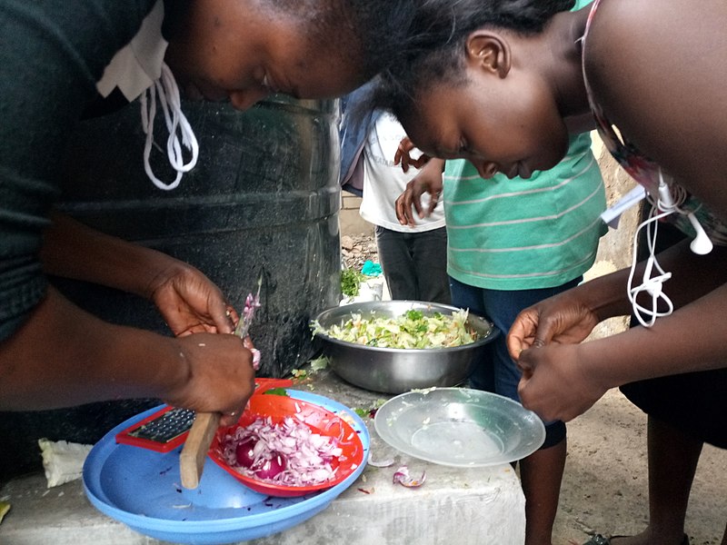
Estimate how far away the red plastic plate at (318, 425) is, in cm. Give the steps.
Edge pixels: (208, 451), (364, 451)
Physical size: about 34.1 cm
Size in pixels = 364 - 208 = 156 px
Focal length: about 580 px
Depth = focal length * physical size / size in pixels = 580 * 34.1 / 156 = 126.8 cm
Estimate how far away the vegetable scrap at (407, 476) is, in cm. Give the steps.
Edge pixels: (393, 474), (424, 482)
Physical size: about 6.8 cm
Size in pixels = sqrt((424 - 393)^2 + (482 - 474)^2) = 32 px
Depth = focal length * physical size / size in pixels = 580 * 6.8 / 32 = 123.2 cm
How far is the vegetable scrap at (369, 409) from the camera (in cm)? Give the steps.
Edge pixels: (354, 411), (386, 400)
Physical size: about 8.8 cm
Size in pixels = sqrt((386 - 354)^2 + (411 - 400)^2) = 34 px
Depth = focal length * physical size / size in pixels = 580 * 8.8 / 34 = 150.1 cm
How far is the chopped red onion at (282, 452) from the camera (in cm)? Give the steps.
Edge pixels: (222, 452), (342, 452)
Physical size: about 24.5 cm
Size in pixels = 342 - 222 = 120 px
Depth = focal length * physical size / size in pixels = 580 * 24.5 / 120 = 118.4 cm
